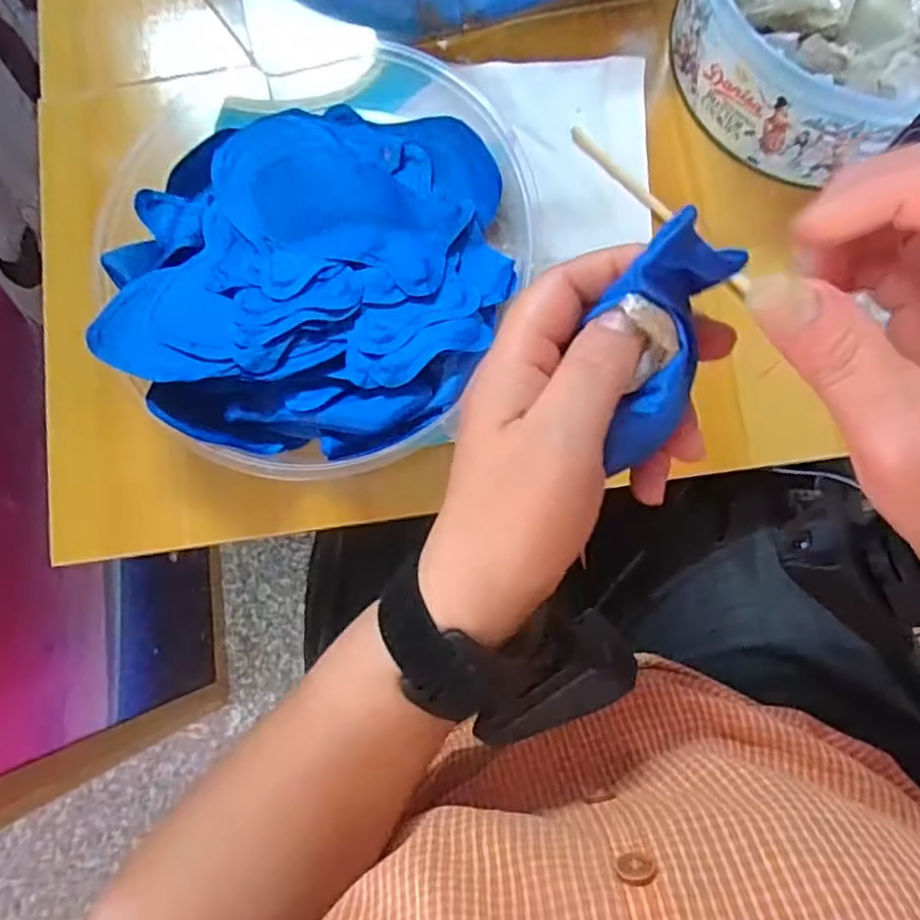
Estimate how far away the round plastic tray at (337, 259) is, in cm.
36.7
